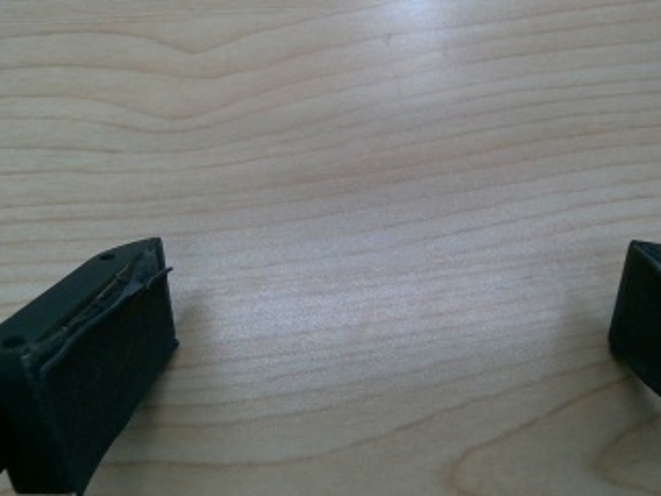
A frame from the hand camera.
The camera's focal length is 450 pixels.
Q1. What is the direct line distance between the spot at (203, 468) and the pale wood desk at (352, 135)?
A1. 9.2 cm

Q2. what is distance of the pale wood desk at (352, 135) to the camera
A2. 12.8 cm

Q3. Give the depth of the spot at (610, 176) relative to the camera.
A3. 12.0 cm

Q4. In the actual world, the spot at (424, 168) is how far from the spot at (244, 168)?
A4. 4.9 cm

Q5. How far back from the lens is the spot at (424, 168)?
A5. 12.2 cm

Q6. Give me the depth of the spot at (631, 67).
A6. 13.5 cm

